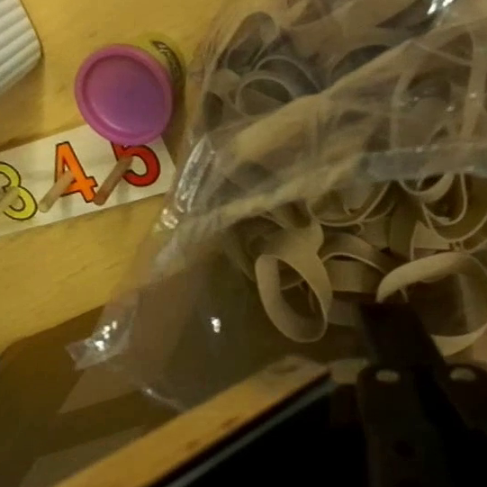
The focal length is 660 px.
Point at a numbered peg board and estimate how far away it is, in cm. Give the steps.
Pixel: (20, 171)
Endpoints: (14, 147), (36, 226)
Size in pixels = √((36 − 14)² + (226 − 147)²) = 82 px
Real size ≈ 5.4 cm
Distance from the camera = focal length × real size / size in pixels = 660 × 5.4 / 82 = 43.5 cm
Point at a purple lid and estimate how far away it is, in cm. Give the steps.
Pixel: (123, 93)
Endpoints: (124, 45), (124, 144)
Size in pixels = 144 − 45 = 99 px
Real size ≈ 5.0 cm
Distance from the camera = focal length × real size / size in pixels = 660 × 5.0 / 99 = 33.3 cm
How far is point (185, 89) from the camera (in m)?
0.375
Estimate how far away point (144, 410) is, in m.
0.327
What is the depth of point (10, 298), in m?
0.487
